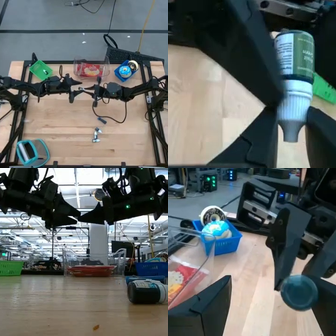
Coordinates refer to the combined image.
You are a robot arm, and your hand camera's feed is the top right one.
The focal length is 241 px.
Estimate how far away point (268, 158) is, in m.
0.062
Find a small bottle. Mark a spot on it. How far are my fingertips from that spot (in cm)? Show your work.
Where the fingertips would meet: pixel (289, 115), depth ≈ 10.9 cm
Small bottle: pixel (293, 77), depth ≈ 10.8 cm
Ahead = object depth - fingertip depth = 10.8 - 10.9 = -0.1 cm
Right of the fingertips ≈ 0.1 cm
Down from the fingertips ≈ -1.7 cm
Distance = √(ahead² + right² + down²) = √((-0.1)² + 0.1² + (-1.7)²) = 1.7 cm
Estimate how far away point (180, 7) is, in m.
0.133
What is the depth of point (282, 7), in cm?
16.9
